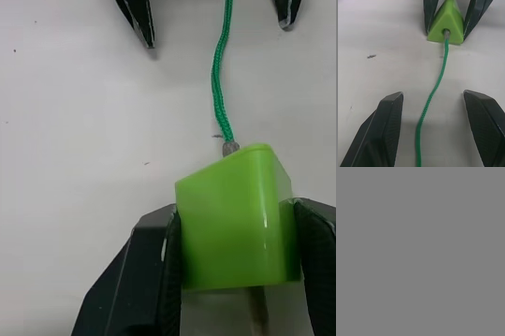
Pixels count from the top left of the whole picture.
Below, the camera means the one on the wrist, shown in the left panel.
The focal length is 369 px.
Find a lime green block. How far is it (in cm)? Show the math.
Position in the image: (233, 219)
Opposite edges: (230, 154), (243, 287)
Size in the image = √((243 - 230)² + (287 - 154)²) = 134 px
Actual size ≈ 2.9 cm
Distance from the camera = focal length · actual size / size in the image = 369 · 2.9 / 134 = 8.0 cm
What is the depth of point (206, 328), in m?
0.089
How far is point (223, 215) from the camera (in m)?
0.082
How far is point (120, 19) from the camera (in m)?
0.119
